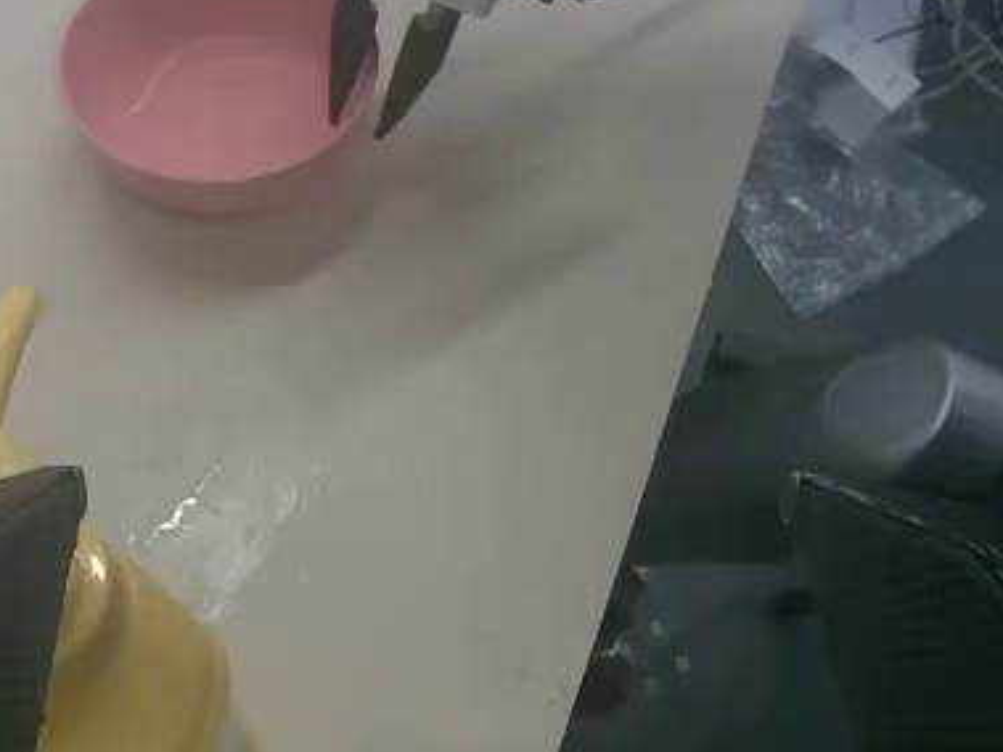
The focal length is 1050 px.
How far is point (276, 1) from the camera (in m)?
0.451
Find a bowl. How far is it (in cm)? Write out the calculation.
Pixel: (199, 56)
Opposite edges: (62, 80), (374, 80)
Size in the image = 374 − 62 = 312 px
True size ≈ 12.7 cm
Distance = focal length × true size / size in the image = 1050 × 12.7 / 312 = 42.7 cm
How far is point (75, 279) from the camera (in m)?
0.416
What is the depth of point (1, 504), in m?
0.085
